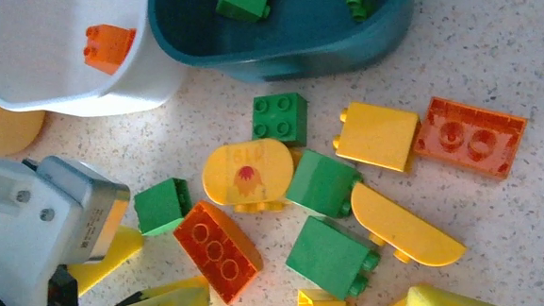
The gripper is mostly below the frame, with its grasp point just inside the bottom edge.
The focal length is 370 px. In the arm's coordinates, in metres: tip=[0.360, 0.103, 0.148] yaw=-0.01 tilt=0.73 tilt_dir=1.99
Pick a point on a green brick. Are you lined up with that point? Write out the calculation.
Green brick: pixel (329, 254)
Where the gripper would land if it went straight down: (386, 266)
Offset right in the picture: about -0.025 m
Offset up in the picture: about 0.008 m
Picture right, in the arm's axes = (cos(yaw), sin(yaw)) = (cos(-0.01), sin(-0.01)) = (1.000, -0.010)
Picture up, in the arm's axes = (-sin(yaw), cos(yaw)) = (0.010, 1.000)
Move = offset right * picture right + offset up * picture up = -0.025 * (1.000, -0.010) + 0.008 * (0.010, 1.000) = (-0.025, 0.008) m
New position = tip + move = (0.360, 0.103) + (-0.025, 0.008) = (0.335, 0.111) m
Distance to move = sqrt((-0.025)^2 + 0.008^2) = 0.026 m
Lined up (within 0.02 m)? 0.026 >= 0.02, so no
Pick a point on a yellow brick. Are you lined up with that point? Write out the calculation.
Yellow brick: pixel (377, 135)
Where the gripper would land if it went straight down: (386, 266)
Offset right in the picture: about 0.004 m
Offset up in the picture: about 0.070 m
Picture right, in the arm's axes = (cos(yaw), sin(yaw)) = (cos(-0.01), sin(-0.01)) = (1.000, -0.010)
Picture up, in the arm's axes = (-sin(yaw), cos(yaw)) = (0.010, 1.000)
Move = offset right * picture right + offset up * picture up = 0.004 * (1.000, -0.010) + 0.070 * (0.010, 1.000) = (0.005, 0.070) m
New position = tip + move = (0.360, 0.103) + (0.005, 0.070) = (0.365, 0.173) m
Distance to move = sqrt(0.005^2 + 0.070^2) = 0.070 m
Lined up (within 0.02 m)? 0.070 >= 0.02, so no
